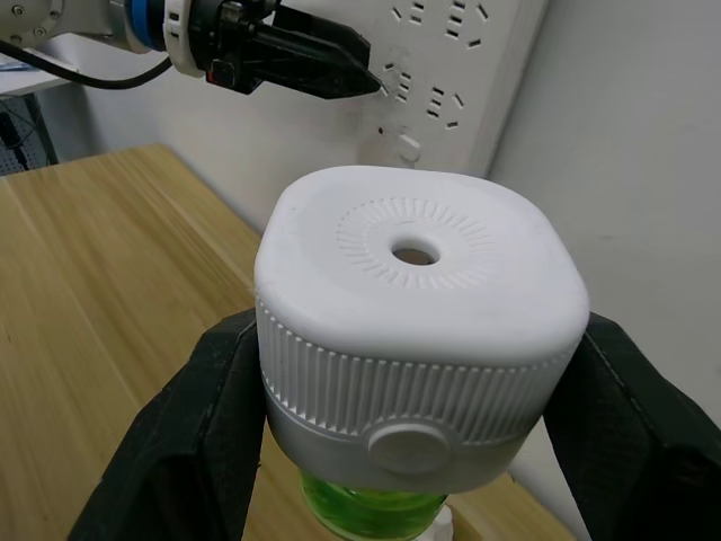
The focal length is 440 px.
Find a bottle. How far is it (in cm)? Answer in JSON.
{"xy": [372, 500], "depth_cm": 8.7}
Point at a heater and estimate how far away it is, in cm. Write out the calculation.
Pixel: (420, 326)
Edge pixels: (256, 320), (578, 343)
Span in the image = √((578 - 256)² + (343 - 320)²) = 323 px
True span ≈ 5.0 cm
Distance = focal length × true span / span in the image = 440 × 5.0 / 323 = 6.8 cm
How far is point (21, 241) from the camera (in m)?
0.478
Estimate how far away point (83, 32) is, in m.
0.250
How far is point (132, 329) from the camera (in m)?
0.413
